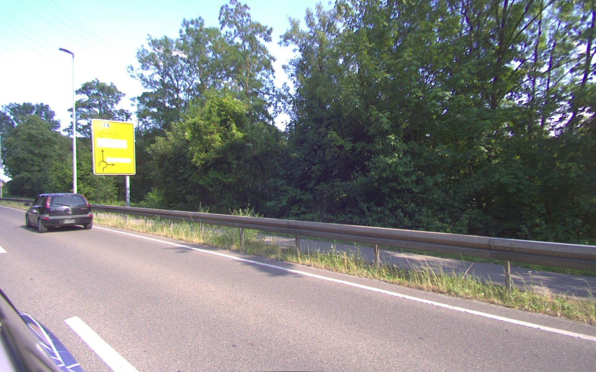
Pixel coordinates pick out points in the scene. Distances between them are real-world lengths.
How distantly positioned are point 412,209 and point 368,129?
122 inches

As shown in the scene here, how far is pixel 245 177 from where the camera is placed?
15531 mm

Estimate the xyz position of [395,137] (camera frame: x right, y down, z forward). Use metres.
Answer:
(3.21, -1.46, 9.73)

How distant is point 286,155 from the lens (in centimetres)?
1464

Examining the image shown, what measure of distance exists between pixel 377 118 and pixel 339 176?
258 cm

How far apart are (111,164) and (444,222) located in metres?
19.7

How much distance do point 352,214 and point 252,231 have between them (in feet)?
11.3

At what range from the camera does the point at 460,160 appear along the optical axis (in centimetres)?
813

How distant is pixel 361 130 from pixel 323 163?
5.79 ft

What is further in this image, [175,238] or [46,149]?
[46,149]

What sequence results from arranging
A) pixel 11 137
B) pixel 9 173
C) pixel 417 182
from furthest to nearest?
pixel 11 137
pixel 9 173
pixel 417 182

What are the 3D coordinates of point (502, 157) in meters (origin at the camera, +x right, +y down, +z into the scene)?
(6.32, -0.82, 9.36)

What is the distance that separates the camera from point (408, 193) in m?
9.14

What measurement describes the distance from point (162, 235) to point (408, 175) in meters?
8.00

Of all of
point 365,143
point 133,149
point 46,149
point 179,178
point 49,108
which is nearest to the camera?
point 365,143

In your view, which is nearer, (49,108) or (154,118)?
(154,118)

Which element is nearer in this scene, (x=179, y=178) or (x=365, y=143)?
(x=365, y=143)

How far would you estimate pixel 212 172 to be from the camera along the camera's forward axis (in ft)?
54.0

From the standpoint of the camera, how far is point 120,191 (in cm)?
3590

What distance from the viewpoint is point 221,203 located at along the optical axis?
51.0 feet

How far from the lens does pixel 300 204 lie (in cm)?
1240

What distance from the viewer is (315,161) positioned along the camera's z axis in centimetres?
1165

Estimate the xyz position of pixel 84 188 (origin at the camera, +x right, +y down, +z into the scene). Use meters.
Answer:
(-22.44, 0.36, 33.36)
